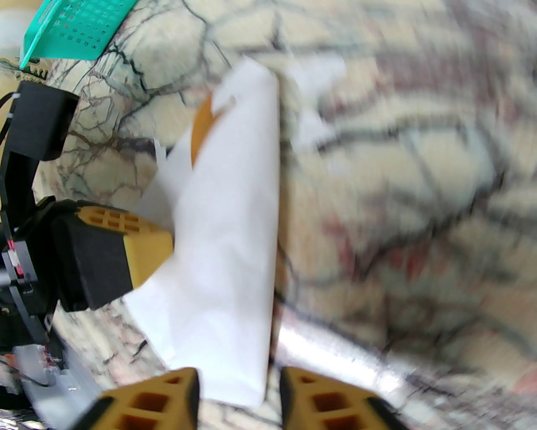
(1) left shift needed to align gripper with the napkin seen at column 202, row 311? (Y/N)
Solution: Y
(2) In gripper coordinates, how is the green basket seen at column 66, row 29 offset from the fingertips (mm)?
Solution: Left 196 mm, then up 176 mm, then forward 217 mm
(3) Along the gripper's pointing direction, would the napkin lie beyond a 40 mm advance? (Y/N)
Solution: Y
